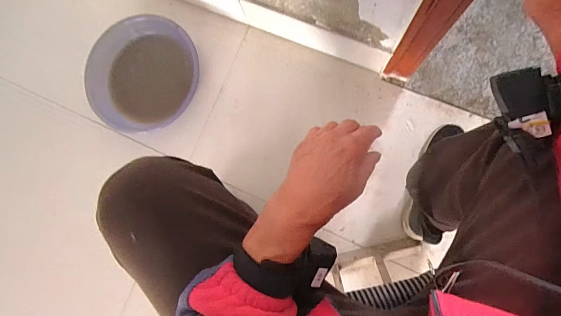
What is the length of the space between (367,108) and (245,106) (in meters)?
0.301

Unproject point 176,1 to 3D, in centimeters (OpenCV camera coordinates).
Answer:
(-28.1, -42.2, 84.4)

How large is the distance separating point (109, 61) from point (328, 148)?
0.709 metres

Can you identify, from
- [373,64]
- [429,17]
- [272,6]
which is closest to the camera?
[429,17]

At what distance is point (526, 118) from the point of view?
272mm

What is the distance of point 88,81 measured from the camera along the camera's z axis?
0.770 m

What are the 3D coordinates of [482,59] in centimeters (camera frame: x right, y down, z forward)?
(47.2, -23.1, 74.4)

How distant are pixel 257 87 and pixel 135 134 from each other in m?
0.332

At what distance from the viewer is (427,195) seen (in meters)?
0.605

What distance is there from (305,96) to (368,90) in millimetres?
151

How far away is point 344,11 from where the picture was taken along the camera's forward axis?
23.61 inches

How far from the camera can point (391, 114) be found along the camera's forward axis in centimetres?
75.9

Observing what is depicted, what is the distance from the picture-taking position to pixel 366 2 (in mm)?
536

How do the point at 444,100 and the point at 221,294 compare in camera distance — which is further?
the point at 444,100

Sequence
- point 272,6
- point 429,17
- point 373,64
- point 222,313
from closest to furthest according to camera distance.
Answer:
point 222,313 < point 429,17 < point 272,6 < point 373,64

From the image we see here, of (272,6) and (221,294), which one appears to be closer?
(221,294)

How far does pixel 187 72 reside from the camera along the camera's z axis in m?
0.791

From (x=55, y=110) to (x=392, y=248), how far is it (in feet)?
3.150

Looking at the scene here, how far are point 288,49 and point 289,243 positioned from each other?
60.1 centimetres

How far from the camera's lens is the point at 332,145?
0.313 m

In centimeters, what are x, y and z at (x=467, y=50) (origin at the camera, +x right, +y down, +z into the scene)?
(43.9, -25.3, 74.9)

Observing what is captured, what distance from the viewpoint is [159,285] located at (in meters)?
0.351

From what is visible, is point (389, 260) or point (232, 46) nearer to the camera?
point (389, 260)
